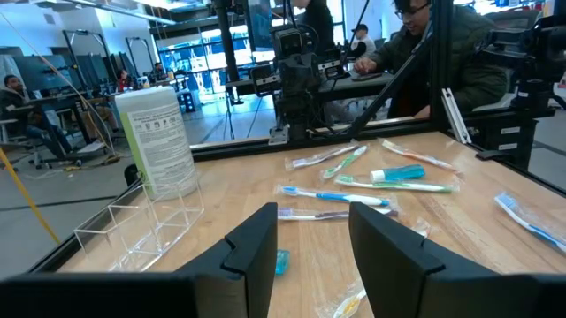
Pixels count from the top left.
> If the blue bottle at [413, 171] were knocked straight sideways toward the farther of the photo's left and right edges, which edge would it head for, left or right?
Left
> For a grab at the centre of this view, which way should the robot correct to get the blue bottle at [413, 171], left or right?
Right
